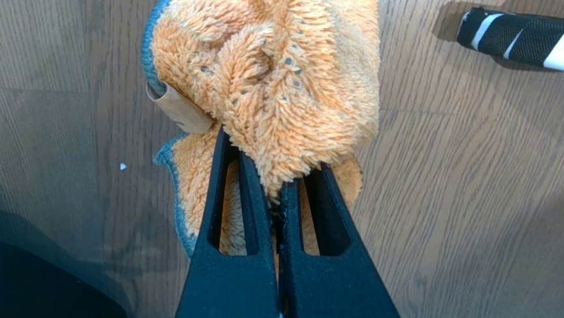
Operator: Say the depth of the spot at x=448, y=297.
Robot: About 560mm
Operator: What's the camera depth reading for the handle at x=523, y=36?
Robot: About 342mm
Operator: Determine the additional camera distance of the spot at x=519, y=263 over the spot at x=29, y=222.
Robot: About 98mm
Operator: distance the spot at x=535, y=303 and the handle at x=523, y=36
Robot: About 390mm
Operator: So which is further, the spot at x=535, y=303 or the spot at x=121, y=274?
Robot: The spot at x=535, y=303
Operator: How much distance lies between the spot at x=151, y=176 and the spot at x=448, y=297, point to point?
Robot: About 396mm
